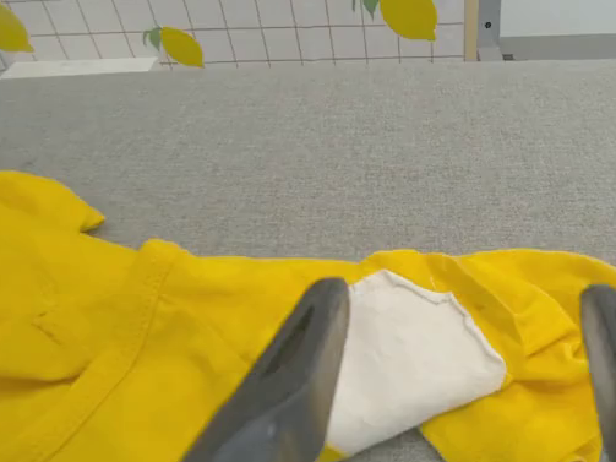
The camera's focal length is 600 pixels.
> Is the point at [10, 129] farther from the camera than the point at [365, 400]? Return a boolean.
True
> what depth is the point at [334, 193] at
The point at [334, 193] appears at a camera distance of 0.293 m.
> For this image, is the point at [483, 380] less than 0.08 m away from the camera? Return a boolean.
False
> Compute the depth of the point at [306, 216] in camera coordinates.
In camera coordinates, the point at [306, 216] has a depth of 0.282 m.
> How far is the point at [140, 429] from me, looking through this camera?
In this image, the depth of the point at [140, 429] is roughly 0.197 m.
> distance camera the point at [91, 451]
From the viewpoint of this photo, the point at [91, 451] is 0.194 m away.
